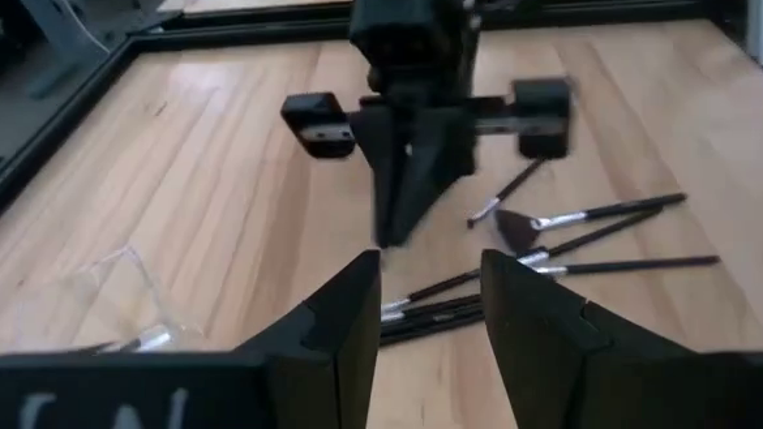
### How far are the gripper fingertips from the long dark handle @ (633, 206)? Give it in inches. Answer in JSON.
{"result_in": 10.6}

### In gripper-forward terms, how far away is the silver ferrule @ (543, 222) from the tips? Give it in inches. Answer in JSON.
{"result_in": 7.6}

### Can you confirm the jaws are lined up with the silver ferrule @ (543, 222) to within 2 in? Answer in JSON.
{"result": false}

